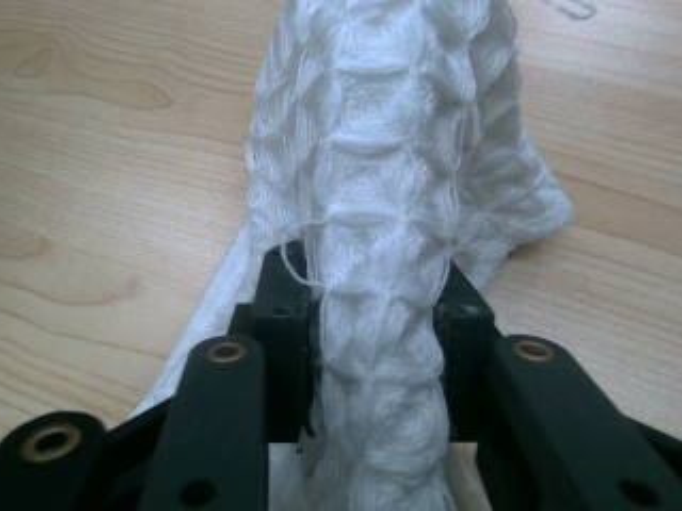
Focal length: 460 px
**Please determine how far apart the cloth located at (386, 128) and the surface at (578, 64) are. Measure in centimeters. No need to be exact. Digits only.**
10

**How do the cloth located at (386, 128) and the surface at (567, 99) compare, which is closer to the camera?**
cloth located at (386, 128)

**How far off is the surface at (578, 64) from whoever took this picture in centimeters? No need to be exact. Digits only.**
14

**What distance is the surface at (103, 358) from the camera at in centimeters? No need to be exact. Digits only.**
12

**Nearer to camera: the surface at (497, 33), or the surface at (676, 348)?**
surface at (497, 33)

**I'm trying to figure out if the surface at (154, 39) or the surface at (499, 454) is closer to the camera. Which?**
surface at (499, 454)

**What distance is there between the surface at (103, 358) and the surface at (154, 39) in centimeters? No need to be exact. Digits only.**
11

